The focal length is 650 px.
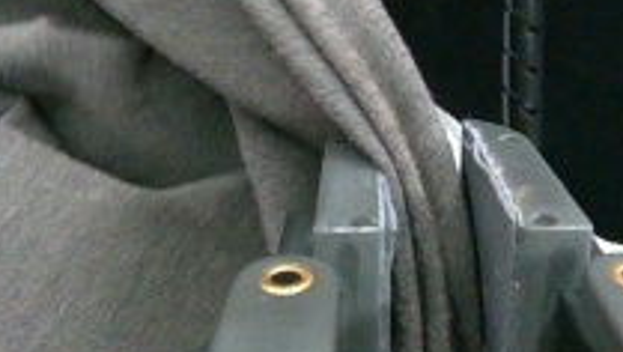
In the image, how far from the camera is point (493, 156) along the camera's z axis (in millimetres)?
89

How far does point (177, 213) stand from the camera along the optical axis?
0.15m

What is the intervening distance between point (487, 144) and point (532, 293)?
2.6 centimetres

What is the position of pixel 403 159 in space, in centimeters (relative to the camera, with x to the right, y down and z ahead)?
(1.3, -0.2, 9.1)

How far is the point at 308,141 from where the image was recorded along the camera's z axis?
113mm

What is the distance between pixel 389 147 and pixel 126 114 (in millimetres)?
86

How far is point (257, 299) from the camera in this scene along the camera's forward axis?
67 millimetres

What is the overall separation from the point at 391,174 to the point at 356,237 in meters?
0.02

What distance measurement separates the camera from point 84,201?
150 mm

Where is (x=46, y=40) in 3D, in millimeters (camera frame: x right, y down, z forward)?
(-59, -31, 148)

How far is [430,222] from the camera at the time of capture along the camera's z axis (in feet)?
0.30

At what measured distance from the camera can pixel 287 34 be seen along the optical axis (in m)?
0.09

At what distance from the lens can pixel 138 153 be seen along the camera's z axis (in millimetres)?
161

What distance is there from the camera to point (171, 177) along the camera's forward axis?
0.16m

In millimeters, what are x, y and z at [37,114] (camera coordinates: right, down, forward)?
(-68, -16, 168)

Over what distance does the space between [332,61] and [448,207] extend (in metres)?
0.03
